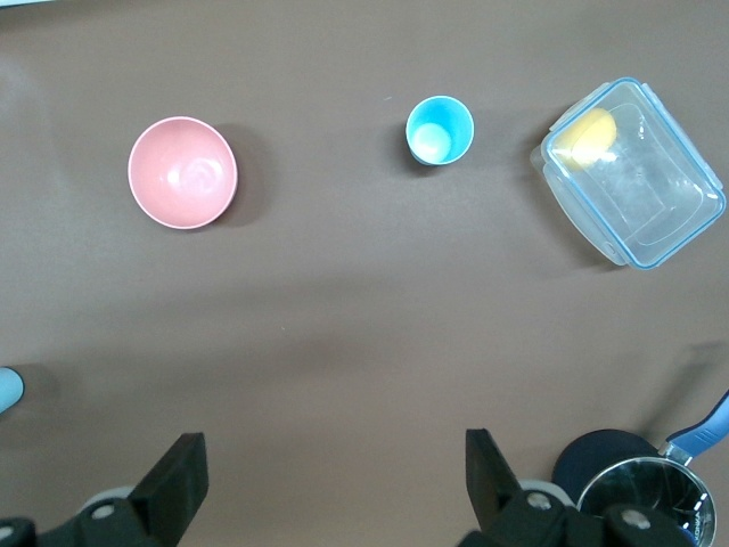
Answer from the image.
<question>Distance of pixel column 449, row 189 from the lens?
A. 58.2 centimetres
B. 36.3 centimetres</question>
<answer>A</answer>
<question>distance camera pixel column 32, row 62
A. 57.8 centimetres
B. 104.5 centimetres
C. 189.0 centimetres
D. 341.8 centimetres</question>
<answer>A</answer>
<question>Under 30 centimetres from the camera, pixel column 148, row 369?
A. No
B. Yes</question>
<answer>A</answer>
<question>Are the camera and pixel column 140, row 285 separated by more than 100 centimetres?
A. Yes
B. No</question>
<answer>B</answer>
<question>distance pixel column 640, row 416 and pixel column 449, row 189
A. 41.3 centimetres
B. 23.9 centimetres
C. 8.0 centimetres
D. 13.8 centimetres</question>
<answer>A</answer>
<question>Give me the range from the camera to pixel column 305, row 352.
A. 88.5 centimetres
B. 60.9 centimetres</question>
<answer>B</answer>
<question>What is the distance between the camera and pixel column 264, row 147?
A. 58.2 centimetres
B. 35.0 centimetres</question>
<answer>A</answer>
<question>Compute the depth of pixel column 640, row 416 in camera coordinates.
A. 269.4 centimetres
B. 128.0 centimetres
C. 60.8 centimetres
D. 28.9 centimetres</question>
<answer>C</answer>
